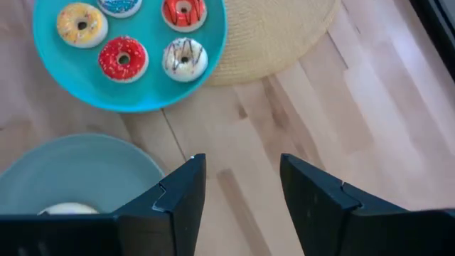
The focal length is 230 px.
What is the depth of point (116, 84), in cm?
25.7
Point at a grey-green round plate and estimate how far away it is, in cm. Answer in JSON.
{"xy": [87, 169], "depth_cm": 24.9}
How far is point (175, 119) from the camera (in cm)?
26.7
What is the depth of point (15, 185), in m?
0.234
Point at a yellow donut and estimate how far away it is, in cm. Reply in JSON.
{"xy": [81, 20], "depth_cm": 24.7}
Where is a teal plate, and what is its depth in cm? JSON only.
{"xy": [155, 92], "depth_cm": 25.9}
